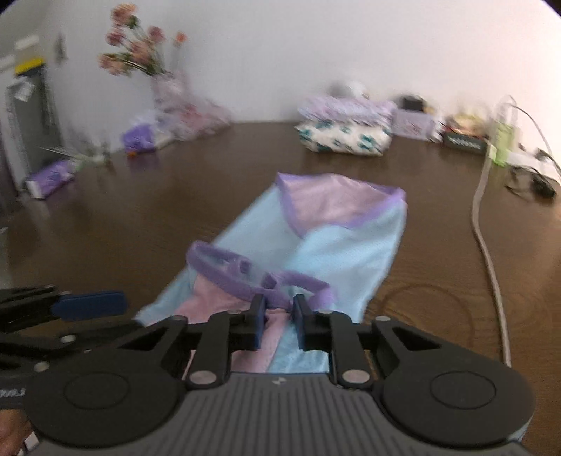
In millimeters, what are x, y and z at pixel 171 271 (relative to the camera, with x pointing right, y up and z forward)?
(-104, -31, 233)

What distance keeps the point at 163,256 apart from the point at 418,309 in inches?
9.53

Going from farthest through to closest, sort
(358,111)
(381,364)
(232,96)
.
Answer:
(232,96) > (358,111) > (381,364)

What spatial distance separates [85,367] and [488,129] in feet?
2.44

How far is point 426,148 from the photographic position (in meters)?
0.47

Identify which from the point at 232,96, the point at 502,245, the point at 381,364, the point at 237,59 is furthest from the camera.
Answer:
the point at 232,96

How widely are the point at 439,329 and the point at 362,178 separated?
25.6cm

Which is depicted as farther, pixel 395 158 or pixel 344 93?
pixel 344 93

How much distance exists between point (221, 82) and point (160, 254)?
2.583 ft

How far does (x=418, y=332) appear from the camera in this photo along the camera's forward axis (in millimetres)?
77

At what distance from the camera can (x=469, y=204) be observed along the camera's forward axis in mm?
280

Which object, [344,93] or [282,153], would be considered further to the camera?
[344,93]

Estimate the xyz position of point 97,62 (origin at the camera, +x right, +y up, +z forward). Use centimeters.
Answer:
(-117.4, 113.5, 106.3)

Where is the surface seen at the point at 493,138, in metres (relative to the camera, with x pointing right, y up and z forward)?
(0.463, 0.221, 0.394)

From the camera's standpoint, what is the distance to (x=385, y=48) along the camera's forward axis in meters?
0.50

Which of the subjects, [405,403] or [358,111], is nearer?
[405,403]

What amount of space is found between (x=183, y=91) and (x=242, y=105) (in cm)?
26.5

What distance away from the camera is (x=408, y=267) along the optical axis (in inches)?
8.13

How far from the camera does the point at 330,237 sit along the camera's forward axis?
0.23 meters

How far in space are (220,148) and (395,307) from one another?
52.0cm

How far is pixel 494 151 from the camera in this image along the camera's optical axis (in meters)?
0.40

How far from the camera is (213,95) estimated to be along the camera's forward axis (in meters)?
0.83

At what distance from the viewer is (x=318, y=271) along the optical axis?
196 millimetres
